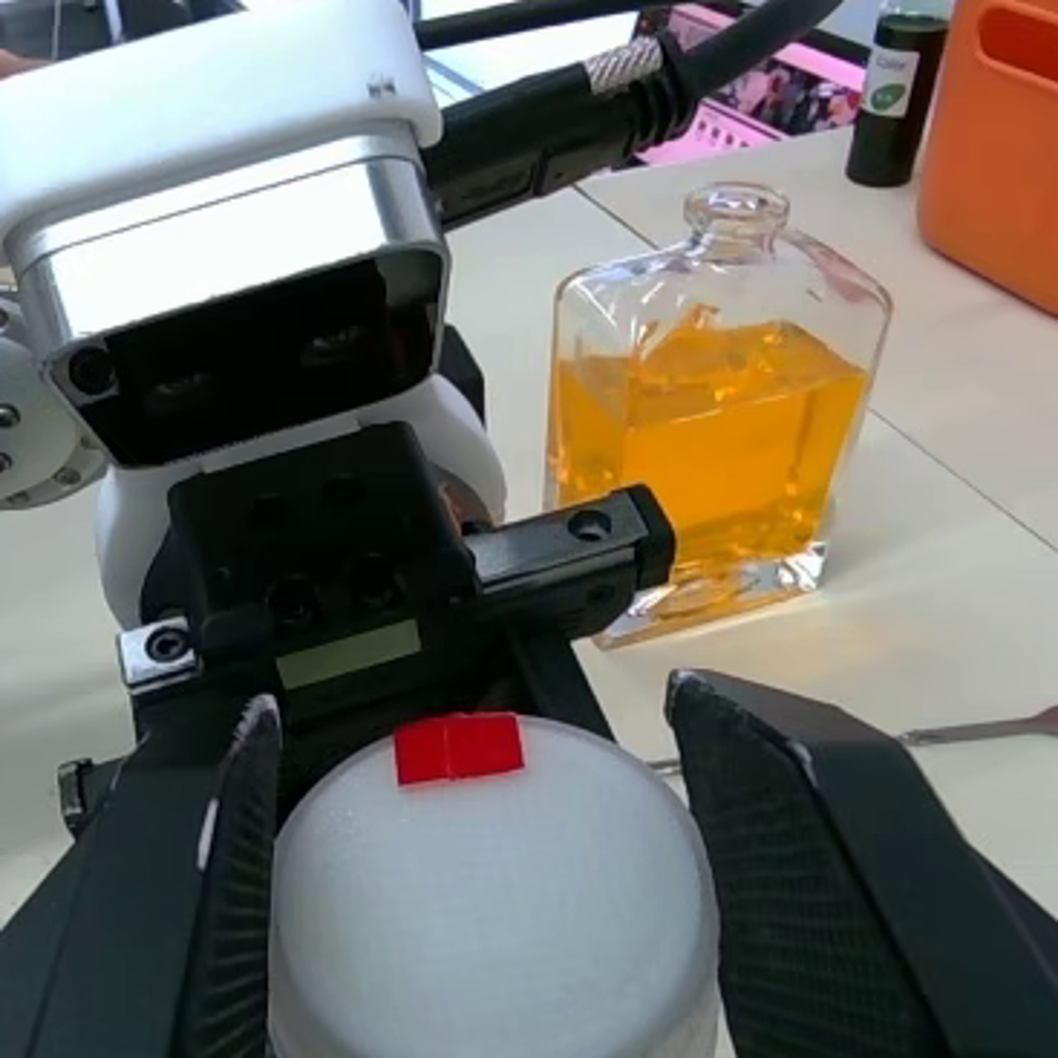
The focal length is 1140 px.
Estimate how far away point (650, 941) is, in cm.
8.5
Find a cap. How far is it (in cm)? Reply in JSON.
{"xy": [491, 892], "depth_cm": 8.9}
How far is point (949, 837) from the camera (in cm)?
6.9
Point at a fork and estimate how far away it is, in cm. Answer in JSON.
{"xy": [1021, 727], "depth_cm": 35.4}
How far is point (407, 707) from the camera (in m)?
0.14
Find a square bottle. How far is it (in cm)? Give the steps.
Position in the image: (716, 433)
Endpoints: (708, 622), (726, 184)
Apparent size = sqrt((726 - 708)^2 + (622 - 184)^2) = 438 px
True size ≈ 14.3 cm
Depth = focal length * true size / apparent size = 1140 * 14.3 / 438 = 37.2 cm
